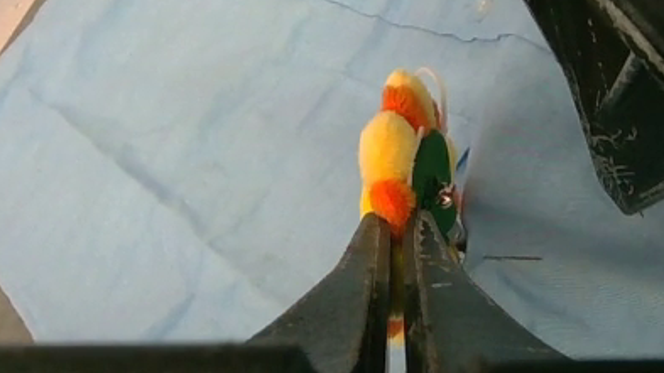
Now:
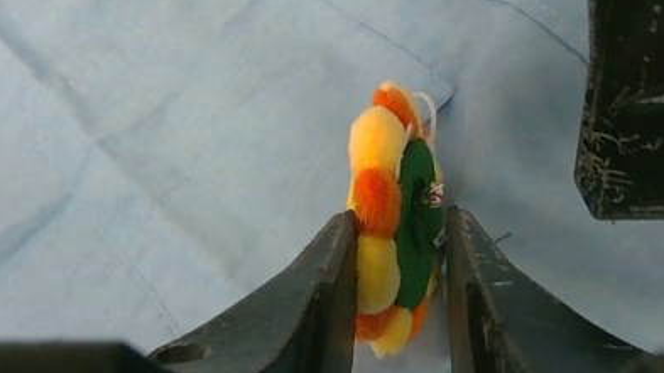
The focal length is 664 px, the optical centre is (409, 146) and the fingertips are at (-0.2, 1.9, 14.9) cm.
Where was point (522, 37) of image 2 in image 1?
[529, 65]
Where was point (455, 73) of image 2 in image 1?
[480, 113]
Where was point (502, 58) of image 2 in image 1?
[516, 87]
